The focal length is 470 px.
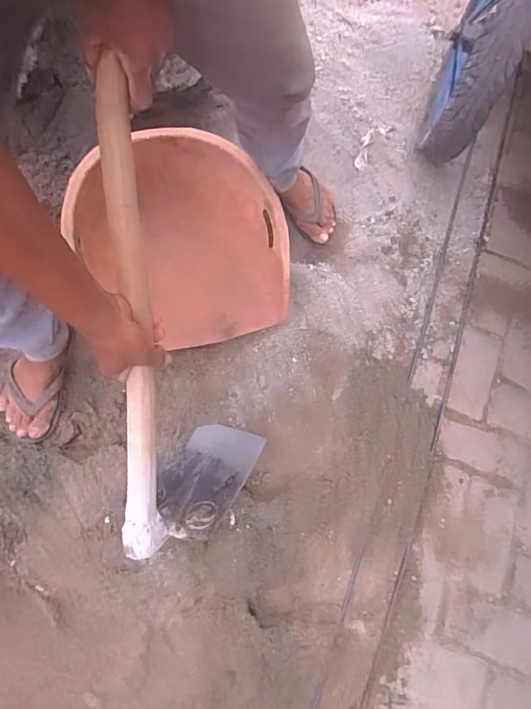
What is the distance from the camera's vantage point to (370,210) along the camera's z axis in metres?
1.092

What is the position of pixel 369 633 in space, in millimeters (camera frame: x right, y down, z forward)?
(185, 494, 830)

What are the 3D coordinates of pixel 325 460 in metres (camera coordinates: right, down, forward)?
(0.120, 0.212, 0.938)

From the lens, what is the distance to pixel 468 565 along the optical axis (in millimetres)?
886

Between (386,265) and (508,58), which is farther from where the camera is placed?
(386,265)

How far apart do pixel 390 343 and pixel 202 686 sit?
73.3cm

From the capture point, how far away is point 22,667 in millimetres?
709

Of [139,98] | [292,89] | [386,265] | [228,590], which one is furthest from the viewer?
[386,265]

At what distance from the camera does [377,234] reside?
1.094 meters

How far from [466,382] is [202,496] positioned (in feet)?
1.996

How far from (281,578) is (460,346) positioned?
2.008 ft

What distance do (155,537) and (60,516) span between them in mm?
237

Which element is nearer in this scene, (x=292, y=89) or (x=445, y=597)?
(x=292, y=89)

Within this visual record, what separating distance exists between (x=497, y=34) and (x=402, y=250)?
434 millimetres

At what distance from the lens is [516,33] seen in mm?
801

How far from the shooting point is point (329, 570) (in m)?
0.863

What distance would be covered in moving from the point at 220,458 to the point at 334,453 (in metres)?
0.250

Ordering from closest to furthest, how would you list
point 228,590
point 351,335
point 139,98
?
point 139,98, point 228,590, point 351,335

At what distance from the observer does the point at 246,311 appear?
97.9 centimetres

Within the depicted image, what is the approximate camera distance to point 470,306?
1.070 metres

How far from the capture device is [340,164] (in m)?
1.061

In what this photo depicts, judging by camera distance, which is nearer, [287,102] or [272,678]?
[287,102]

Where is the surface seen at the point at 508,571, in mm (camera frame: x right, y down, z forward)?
(459, 408, 884)
